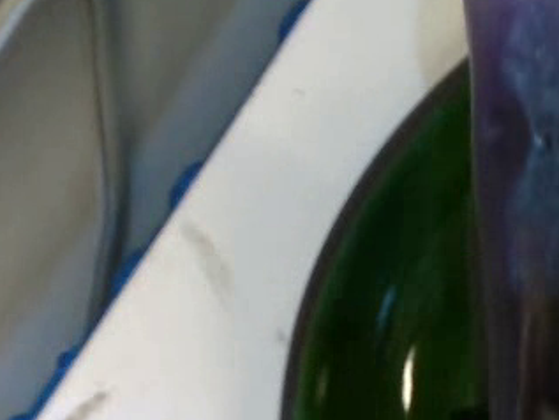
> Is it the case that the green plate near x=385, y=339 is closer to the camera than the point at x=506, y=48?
no
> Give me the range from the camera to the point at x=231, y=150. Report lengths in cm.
29.6 centimetres
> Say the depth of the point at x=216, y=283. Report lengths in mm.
287 millimetres
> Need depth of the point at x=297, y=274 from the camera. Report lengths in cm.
28.1 centimetres
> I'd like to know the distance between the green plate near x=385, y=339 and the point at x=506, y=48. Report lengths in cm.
11.1 centimetres
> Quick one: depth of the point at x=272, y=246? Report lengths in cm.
28.5 centimetres
